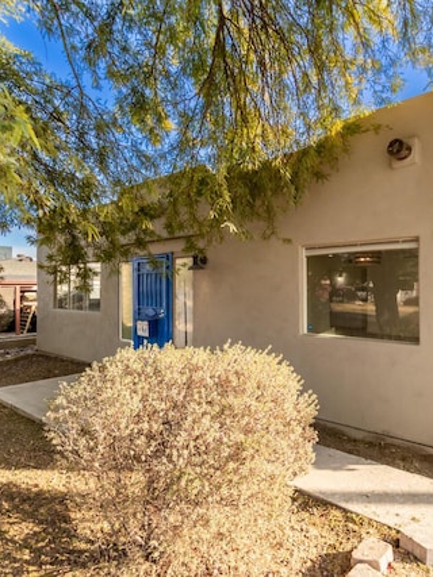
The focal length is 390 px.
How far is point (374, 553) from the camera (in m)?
2.46
